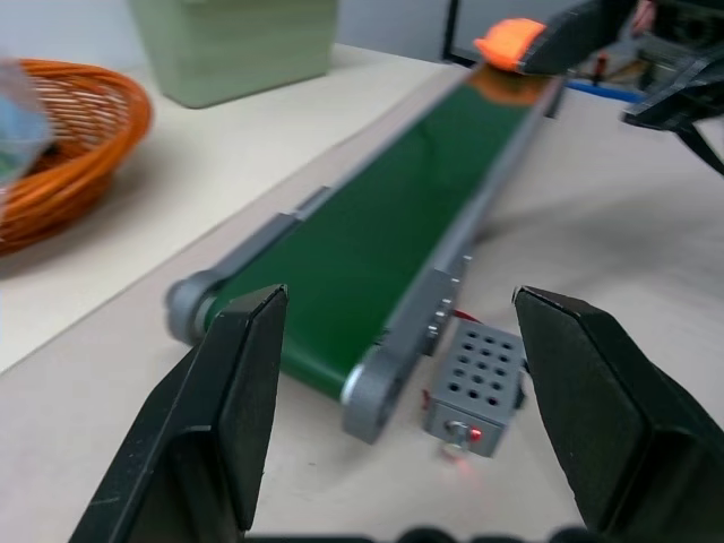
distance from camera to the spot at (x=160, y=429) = 6 cm
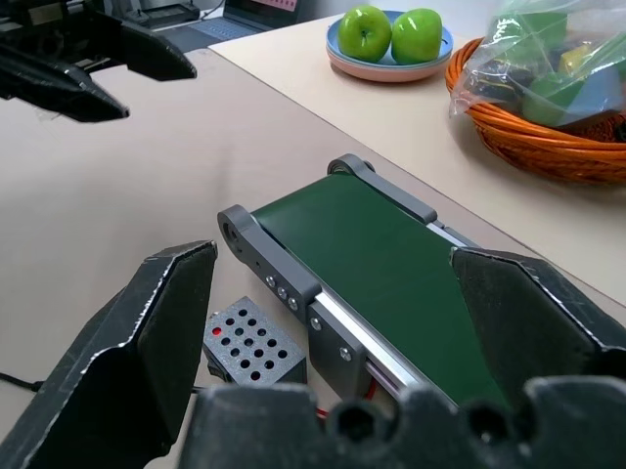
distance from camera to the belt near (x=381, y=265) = 22 cm
